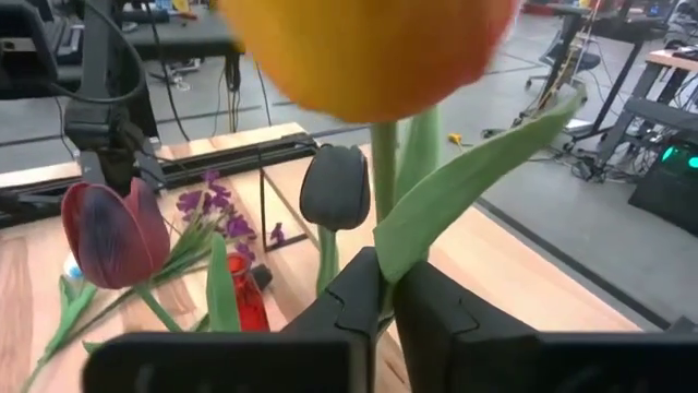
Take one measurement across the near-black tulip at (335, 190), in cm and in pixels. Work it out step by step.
Physical span: about 4.5 cm
Endpoints: (335, 145), (335, 230)
Span in pixels = 230 - 145 = 85 px
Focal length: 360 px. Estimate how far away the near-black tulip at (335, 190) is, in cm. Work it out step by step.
Depth = focal length * physical span / span in pixels = 360 * 4.5 / 85 = 19.1 cm
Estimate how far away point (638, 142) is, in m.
2.42
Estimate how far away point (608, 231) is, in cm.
202.9
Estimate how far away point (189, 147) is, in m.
0.76
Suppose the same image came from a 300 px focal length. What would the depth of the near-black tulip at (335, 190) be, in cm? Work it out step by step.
Depth = focal length * physical span / span in pixels = 300 * 4.5 / 85 = 15.9 cm
